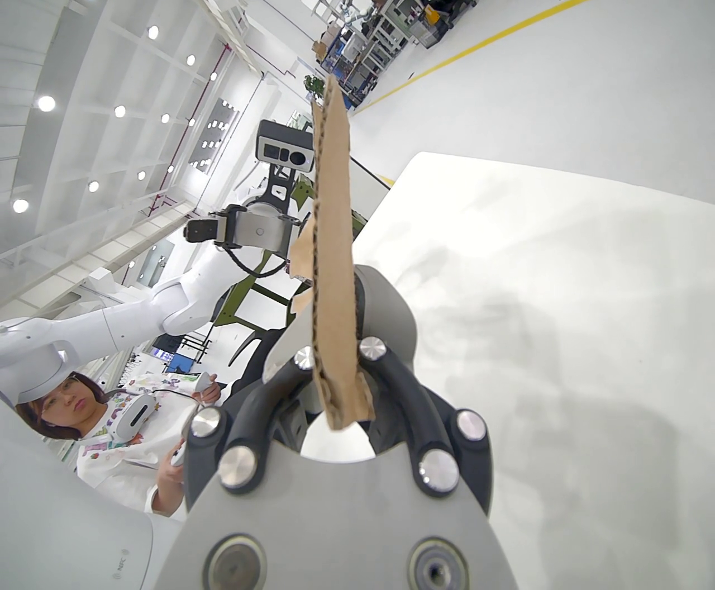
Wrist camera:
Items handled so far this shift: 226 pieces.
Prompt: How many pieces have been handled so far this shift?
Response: 226 pieces

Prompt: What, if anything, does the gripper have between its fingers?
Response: It has a piece of brown corrugated cardboard between its fingers.

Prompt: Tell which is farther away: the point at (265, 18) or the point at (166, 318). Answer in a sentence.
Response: Of the point at (265, 18) and the point at (166, 318), the one farther from the camera is the point at (265, 18).

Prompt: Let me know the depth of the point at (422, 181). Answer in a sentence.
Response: Seen from the camera, the point at (422, 181) lies at a depth of 0.54 m.

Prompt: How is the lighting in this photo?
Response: The scene is brightly lit, with many round ceiling lights visible in the background.

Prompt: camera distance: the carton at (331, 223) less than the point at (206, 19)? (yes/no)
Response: yes

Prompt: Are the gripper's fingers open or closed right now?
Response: The fingers are mostly closed, pinched in from both sides with only a narrow gap between them.

